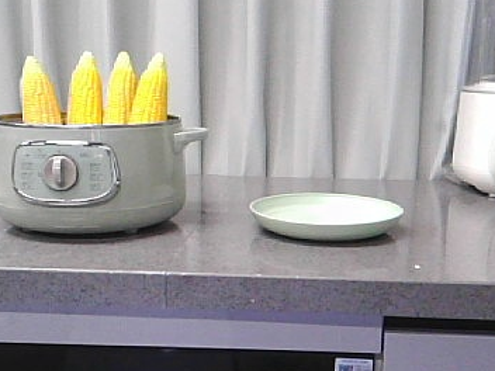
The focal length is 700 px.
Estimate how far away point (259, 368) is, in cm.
76.1
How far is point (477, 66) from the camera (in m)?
1.207
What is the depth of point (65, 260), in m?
0.768
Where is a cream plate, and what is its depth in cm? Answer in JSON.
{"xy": [349, 212], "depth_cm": 95.7}
